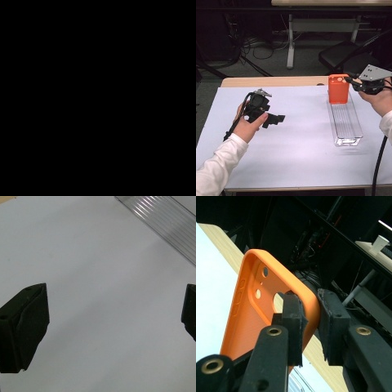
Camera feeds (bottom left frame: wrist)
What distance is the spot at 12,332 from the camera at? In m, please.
0.070 m
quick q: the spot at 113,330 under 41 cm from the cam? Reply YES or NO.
YES
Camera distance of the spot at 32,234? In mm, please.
300 mm
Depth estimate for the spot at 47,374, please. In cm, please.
22.1 cm
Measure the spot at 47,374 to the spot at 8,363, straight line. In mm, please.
167 mm
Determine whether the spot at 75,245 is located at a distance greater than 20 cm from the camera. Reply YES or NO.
YES
